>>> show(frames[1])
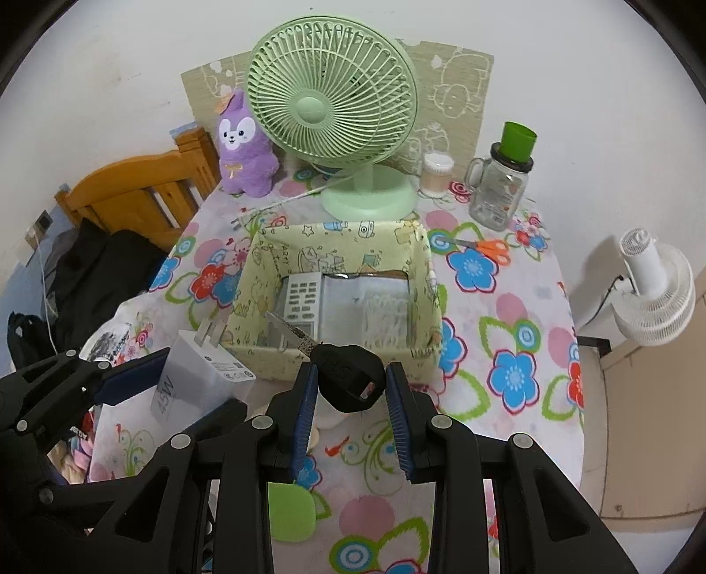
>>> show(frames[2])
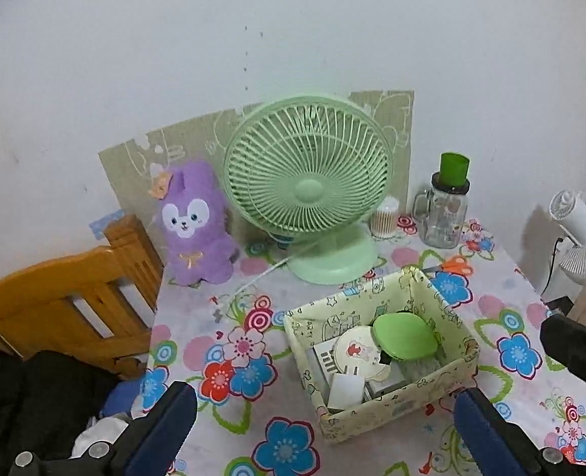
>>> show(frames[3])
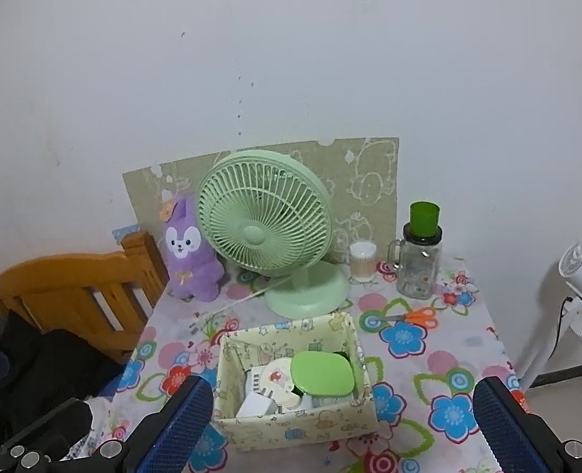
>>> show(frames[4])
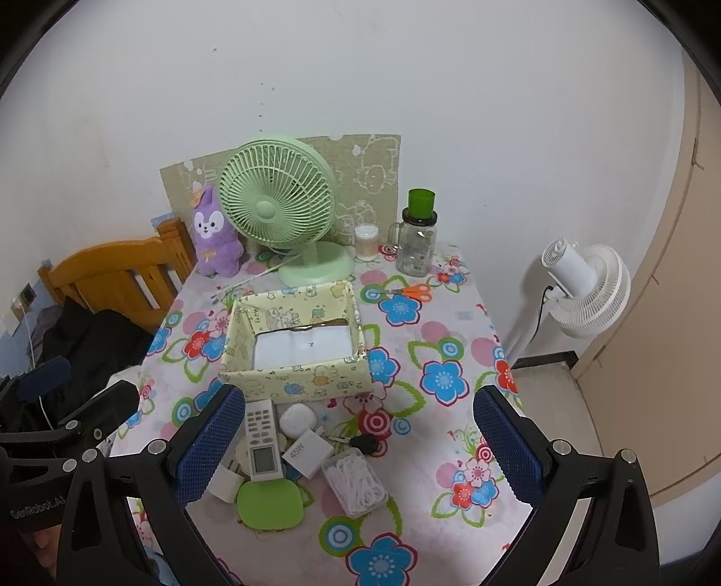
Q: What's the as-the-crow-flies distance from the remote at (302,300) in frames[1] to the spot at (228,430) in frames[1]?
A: About 230 millimeters, straight-line.
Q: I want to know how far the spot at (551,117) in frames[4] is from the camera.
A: About 436 millimeters.
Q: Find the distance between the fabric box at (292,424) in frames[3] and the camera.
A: Roughly 342 millimeters.
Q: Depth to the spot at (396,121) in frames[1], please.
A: Around 247 millimeters.
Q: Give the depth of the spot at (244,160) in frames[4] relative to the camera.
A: About 357 millimeters from the camera.
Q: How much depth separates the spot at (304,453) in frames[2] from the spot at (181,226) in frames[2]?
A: Something like 214 millimeters.
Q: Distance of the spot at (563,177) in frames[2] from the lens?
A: Depth: 664 millimeters.
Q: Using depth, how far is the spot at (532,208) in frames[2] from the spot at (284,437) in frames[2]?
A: Approximately 899 millimeters.
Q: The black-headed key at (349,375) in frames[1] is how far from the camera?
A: The camera is 120 millimeters from the black-headed key at (349,375) in frames[1].
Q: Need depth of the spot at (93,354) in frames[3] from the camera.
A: I'd estimate 925 millimeters.
